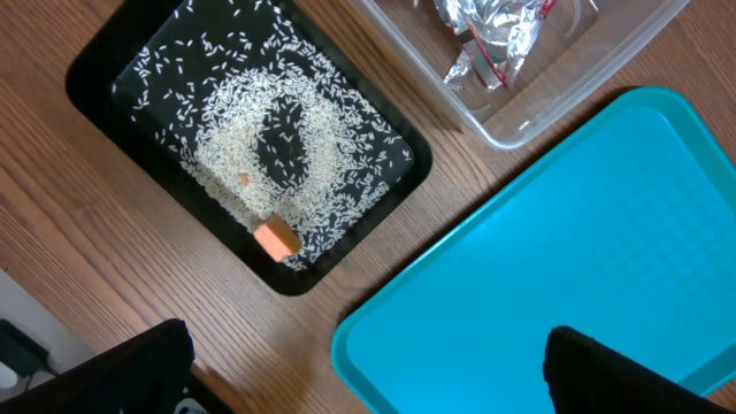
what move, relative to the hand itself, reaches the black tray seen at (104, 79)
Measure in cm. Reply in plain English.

Head 23.4 cm left, 3.0 cm up and 27.1 cm forward.

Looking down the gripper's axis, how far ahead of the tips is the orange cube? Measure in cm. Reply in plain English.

I'd say 20.7 cm.

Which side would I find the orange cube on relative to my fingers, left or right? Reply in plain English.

Looks like left.

